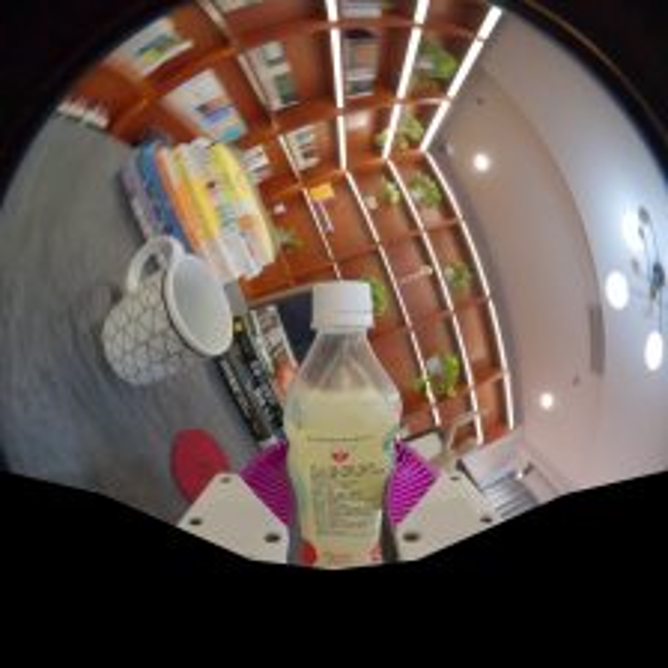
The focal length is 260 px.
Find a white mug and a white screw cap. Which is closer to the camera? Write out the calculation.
White mug: at (165, 311), depth ≈ 13.4 cm
White screw cap: at (347, 302), depth ≈ 10.6 cm
Comparison: 10.6 < 13.4
Closer: white screw cap
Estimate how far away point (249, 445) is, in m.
0.32
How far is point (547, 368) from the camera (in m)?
1.82
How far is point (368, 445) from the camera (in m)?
0.10
